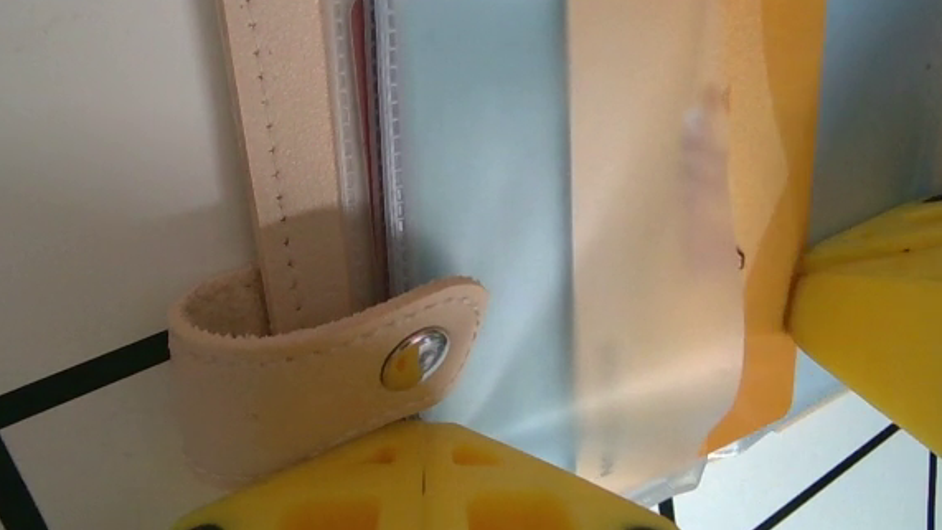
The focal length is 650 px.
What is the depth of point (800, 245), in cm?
12.1
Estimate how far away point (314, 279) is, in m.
0.083
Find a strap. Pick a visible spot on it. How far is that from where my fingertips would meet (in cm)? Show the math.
Where the fingertips would meet: at (424, 454), depth ≈ 9.4 cm
Strap: at (269, 398), depth ≈ 7.3 cm
Ahead = object depth - fingertip depth = 7.3 - 9.4 = -2.1 cm
Right of the fingertips ≈ -1.8 cm
Down from the fingertips ≈ -1.4 cm
Distance = √(ahead² + right² + down²) = √((-2.1)² + (-1.8)² + (-1.4)²) = 3.1 cm
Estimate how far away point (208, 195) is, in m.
0.080
